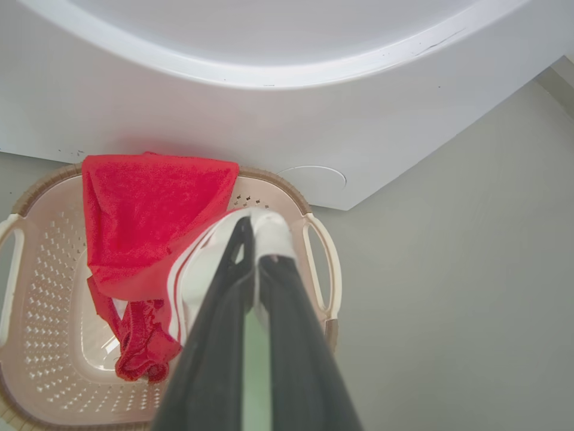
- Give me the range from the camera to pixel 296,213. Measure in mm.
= 361
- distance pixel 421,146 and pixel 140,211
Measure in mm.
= 336
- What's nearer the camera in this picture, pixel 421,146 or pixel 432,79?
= pixel 432,79
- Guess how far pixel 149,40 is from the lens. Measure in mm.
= 244
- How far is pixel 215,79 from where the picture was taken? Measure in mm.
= 268
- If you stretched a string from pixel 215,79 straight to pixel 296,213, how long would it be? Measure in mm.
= 174
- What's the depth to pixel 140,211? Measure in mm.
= 311
